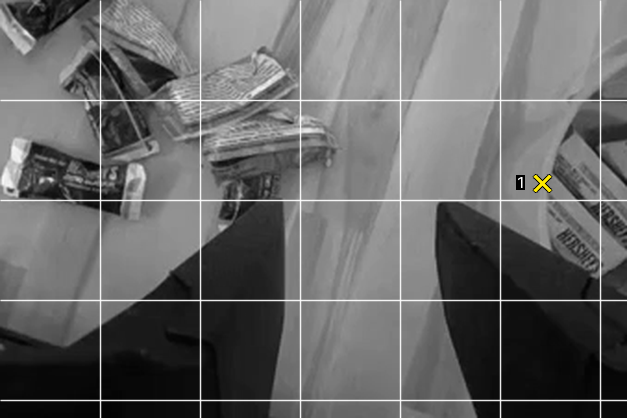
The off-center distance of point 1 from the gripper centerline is 7.9 cm to the right.
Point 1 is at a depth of 22.9 cm.
